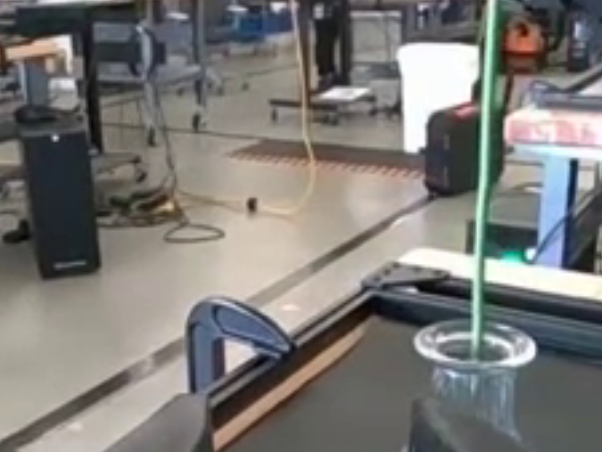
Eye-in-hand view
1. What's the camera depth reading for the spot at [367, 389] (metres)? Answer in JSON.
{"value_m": 0.61}
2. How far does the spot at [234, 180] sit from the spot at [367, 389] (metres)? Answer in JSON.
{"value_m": 4.10}
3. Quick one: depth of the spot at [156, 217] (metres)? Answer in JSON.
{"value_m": 4.09}
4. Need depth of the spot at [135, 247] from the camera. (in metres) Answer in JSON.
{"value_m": 3.70}
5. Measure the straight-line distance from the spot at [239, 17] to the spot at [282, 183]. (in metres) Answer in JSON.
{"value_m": 1.44}
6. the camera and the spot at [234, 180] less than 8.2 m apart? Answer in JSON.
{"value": true}
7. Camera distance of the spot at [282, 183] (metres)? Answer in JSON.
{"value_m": 4.58}
